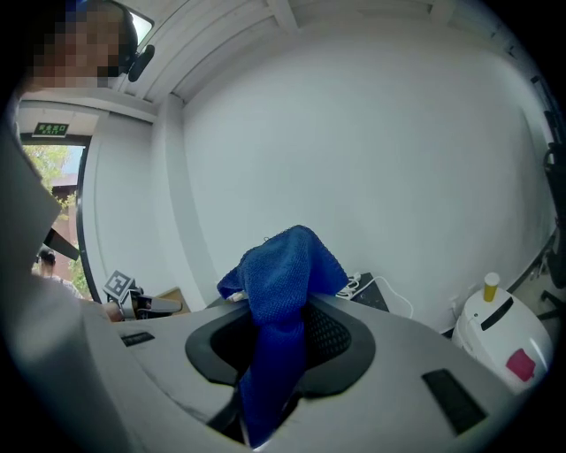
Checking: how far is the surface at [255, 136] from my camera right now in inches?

31.3 inches

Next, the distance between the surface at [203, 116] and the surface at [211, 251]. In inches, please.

49.2 inches

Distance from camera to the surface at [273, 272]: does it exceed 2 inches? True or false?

True

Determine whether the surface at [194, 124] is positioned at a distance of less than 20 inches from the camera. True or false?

False

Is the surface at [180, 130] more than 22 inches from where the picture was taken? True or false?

True

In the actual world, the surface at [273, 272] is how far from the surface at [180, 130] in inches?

61.1 inches

